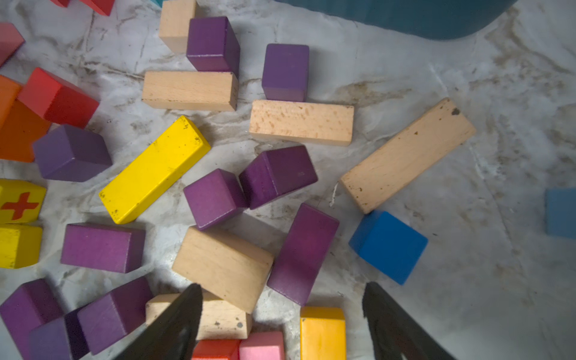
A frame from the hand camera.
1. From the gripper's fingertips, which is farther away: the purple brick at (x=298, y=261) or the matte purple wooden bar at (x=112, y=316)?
matte purple wooden bar
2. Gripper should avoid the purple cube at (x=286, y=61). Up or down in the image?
down
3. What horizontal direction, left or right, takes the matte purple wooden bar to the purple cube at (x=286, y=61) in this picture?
right
